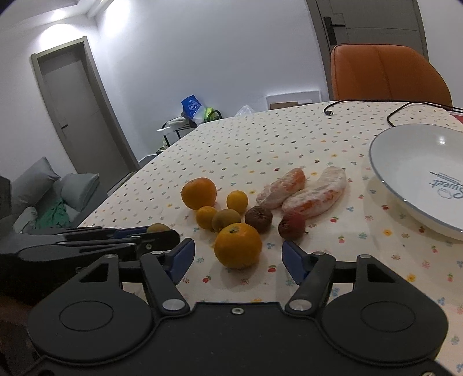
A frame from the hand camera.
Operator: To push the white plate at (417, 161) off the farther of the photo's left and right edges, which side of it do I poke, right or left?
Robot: right
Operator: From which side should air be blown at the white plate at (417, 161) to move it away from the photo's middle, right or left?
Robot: left
